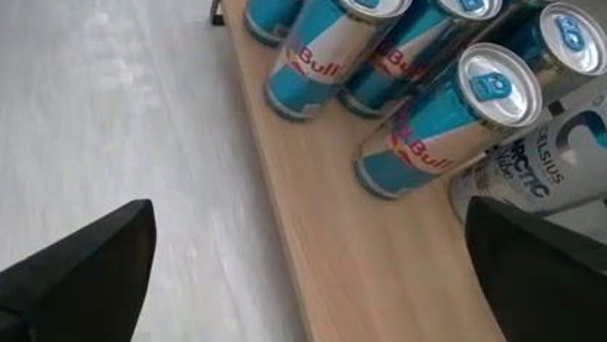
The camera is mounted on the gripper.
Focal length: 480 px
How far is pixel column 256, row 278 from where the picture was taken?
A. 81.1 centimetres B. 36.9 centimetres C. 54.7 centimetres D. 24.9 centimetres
B. 36.9 centimetres
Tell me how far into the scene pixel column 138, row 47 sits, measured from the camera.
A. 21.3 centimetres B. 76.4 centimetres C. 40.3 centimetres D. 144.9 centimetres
C. 40.3 centimetres
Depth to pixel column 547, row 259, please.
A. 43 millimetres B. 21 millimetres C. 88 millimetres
C. 88 millimetres
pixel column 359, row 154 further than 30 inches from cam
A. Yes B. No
B. No
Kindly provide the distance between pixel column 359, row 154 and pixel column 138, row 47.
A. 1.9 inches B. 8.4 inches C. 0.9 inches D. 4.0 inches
B. 8.4 inches
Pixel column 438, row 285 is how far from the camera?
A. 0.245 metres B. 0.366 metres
B. 0.366 metres
